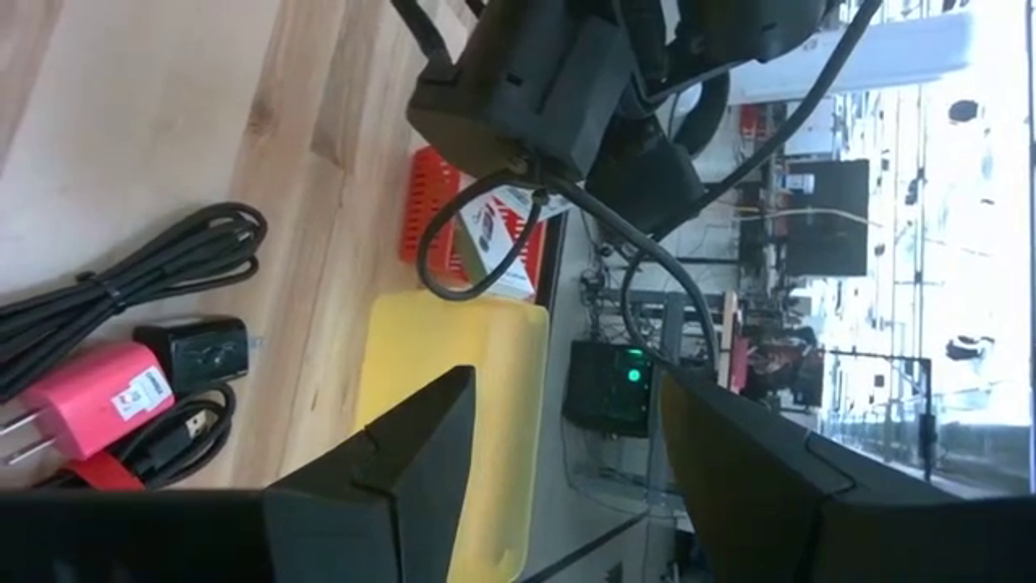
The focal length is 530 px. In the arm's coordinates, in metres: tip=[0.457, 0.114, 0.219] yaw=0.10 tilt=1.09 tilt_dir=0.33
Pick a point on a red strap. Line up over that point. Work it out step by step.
Red strap: at (102, 470)
Spot straight below the gripper: (73, 299)
Offset right in the picture ≈ 0.000 m
Offset up in the picture ≈ -0.072 m
Picture right, in the arm's axes = (cos(yaw), sin(yaw)) = (cos(0.10), sin(0.10)) = (0.995, 0.100)
Picture up, in the arm's axes = (-sin(yaw), cos(yaw)) = (-0.100, 0.995)
Move = offset right × picture right + offset up × picture up = 0.000 × (0.995, 0.100) + (-0.072) × (-0.100, 0.995) = (0.007, -0.072) m
Goal = tip + move = (0.457, 0.114) + (0.007, -0.072) = (0.464, 0.042) m
Distance to move = √(0.007² + (-0.072)²) = 0.072 m
Lined up before the move (within 0.02 m)? 0.072 ≥ 0.02, so no
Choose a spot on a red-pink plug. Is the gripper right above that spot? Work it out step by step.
Red-pink plug: at (106, 391)
Spot straight below the gripper: (73, 299)
Offset right in the picture ≈ 0.000 m
Offset up in the picture ≈ -0.036 m
Picture right, in the arm's axes = (cos(yaw), sin(yaw)) = (cos(0.10), sin(0.10)) = (0.995, 0.100)
Picture up, in the arm's axes = (-sin(yaw), cos(yaw)) = (-0.100, 0.995)
Move = offset right × picture right + offset up × picture up = 0.000 × (0.995, 0.100) + (-0.036) × (-0.100, 0.995) = (0.004, -0.036) m
Goal = tip + move = (0.457, 0.114) + (0.004, -0.036) = (0.461, 0.078) m
Distance to move = √(0.004² + (-0.036)²) = 0.036 m
Lined up (within 0.02 m)? 0.036 ≥ 0.02, so no
